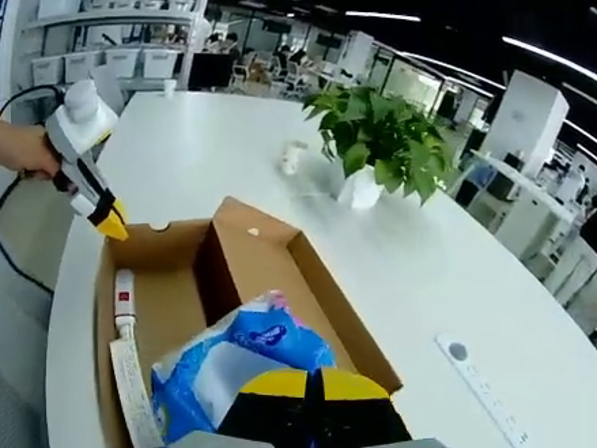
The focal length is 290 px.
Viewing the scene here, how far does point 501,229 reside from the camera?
8.425 feet

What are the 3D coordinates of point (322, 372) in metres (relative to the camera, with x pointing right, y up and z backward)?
(0.008, -0.053, -0.093)

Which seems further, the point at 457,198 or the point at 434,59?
the point at 434,59

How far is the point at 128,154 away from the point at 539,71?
5859 millimetres

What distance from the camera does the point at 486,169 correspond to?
346.7 centimetres

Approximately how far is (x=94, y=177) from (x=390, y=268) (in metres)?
0.535

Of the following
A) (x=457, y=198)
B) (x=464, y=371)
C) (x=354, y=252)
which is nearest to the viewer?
(x=464, y=371)

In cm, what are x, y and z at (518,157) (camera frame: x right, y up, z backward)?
(385.0, 121.6, -389.2)

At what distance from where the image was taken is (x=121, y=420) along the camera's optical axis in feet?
0.589

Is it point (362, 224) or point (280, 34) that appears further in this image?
point (280, 34)

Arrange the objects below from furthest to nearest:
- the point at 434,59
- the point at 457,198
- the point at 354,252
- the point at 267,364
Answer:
the point at 434,59
the point at 457,198
the point at 354,252
the point at 267,364

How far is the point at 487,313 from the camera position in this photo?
50.4 cm

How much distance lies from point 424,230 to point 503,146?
16.304 ft

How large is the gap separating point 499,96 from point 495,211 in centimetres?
270.5

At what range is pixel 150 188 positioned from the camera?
56.4cm

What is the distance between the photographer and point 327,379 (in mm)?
89

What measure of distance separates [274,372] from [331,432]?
1.37 inches

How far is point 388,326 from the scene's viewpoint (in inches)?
16.72

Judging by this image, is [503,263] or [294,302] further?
[503,263]

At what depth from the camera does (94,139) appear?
0.811ft

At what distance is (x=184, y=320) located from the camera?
33.9 cm

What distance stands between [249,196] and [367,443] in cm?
60.7

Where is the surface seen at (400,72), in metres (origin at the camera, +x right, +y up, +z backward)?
(2.266, 3.463, -5.617)
